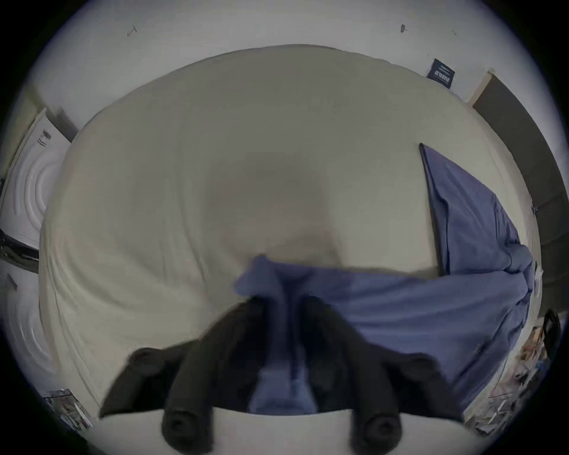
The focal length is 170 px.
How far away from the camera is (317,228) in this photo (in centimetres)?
13.3

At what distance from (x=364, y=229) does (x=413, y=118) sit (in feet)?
0.824

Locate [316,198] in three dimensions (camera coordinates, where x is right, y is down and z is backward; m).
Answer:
(0.027, -0.025, -0.141)

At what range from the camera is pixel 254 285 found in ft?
0.375

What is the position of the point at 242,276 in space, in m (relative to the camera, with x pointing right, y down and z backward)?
(-0.032, 0.036, -0.119)

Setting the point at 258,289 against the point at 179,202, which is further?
the point at 179,202

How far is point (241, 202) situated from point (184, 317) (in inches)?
4.37

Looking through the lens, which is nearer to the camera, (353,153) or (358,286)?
(358,286)

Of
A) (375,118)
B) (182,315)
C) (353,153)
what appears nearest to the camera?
(182,315)

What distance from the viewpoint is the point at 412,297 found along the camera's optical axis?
11.6 cm

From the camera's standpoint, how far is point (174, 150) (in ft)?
0.536

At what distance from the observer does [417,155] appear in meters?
0.162

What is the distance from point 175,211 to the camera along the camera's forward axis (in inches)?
5.43

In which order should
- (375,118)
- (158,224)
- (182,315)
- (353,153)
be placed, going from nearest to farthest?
(182,315), (158,224), (353,153), (375,118)

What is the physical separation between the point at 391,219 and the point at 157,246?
21.9 cm

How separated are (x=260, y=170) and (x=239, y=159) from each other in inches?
1.08

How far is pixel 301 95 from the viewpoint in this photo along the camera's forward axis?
19.4 cm

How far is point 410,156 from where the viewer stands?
16.1 centimetres

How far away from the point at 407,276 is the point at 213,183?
0.197 meters

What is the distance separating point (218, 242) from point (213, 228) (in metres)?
0.013

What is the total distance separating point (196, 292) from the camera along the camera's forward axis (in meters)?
0.117

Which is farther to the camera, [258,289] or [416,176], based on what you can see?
[416,176]

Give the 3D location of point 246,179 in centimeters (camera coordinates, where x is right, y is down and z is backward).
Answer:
(-3.5, -4.4, -14.7)
